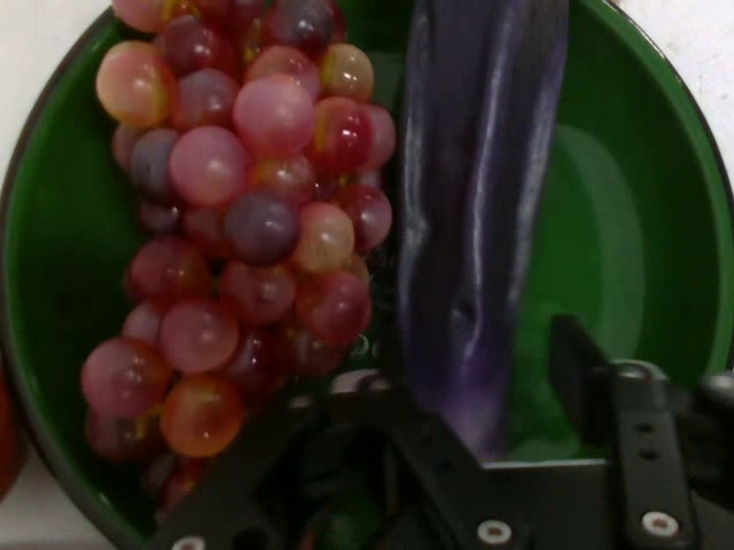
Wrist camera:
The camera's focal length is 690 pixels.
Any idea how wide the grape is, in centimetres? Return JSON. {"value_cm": 2}
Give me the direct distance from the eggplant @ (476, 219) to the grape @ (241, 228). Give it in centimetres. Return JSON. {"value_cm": 6}
